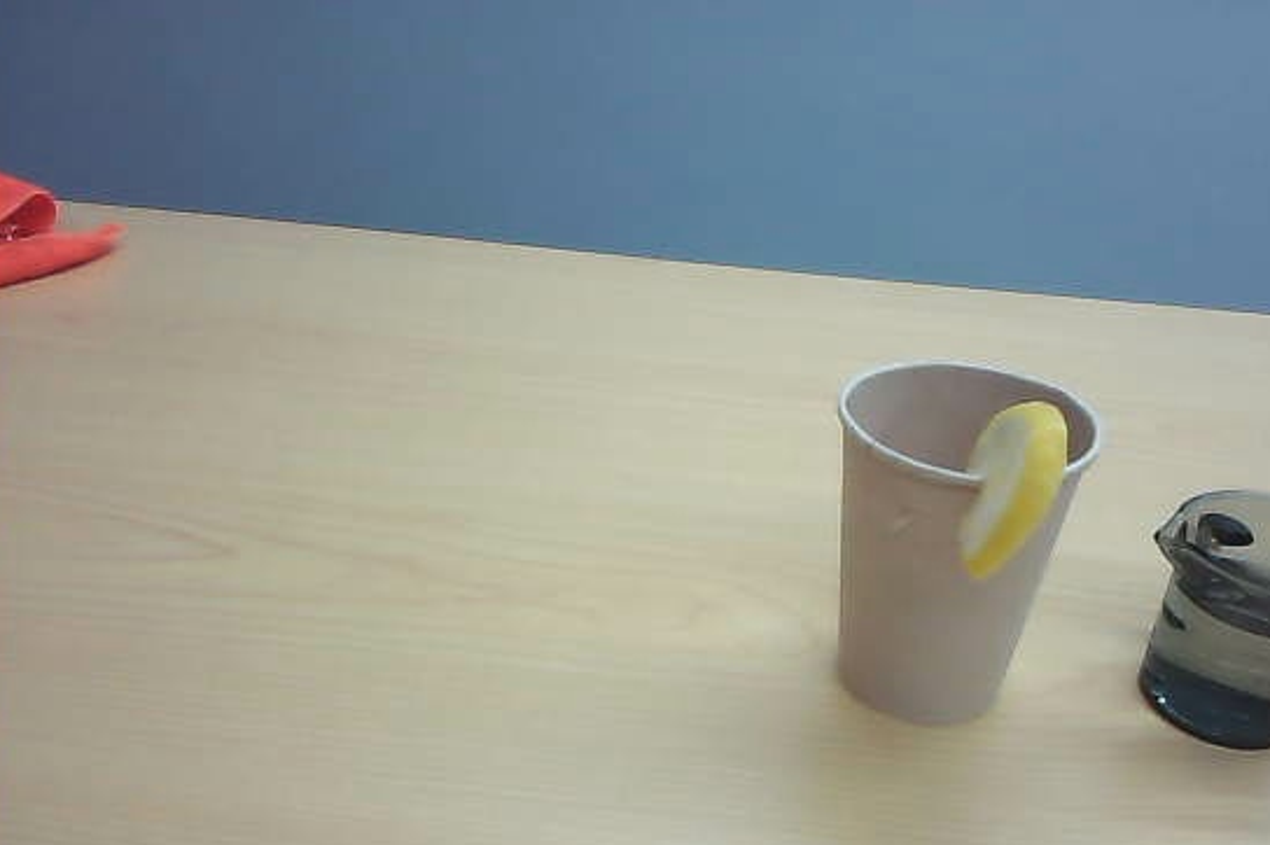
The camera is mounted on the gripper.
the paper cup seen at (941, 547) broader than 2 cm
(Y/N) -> Y.
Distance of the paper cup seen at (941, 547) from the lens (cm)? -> About 27.8 cm.
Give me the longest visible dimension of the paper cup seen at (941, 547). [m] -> About 0.109 m.
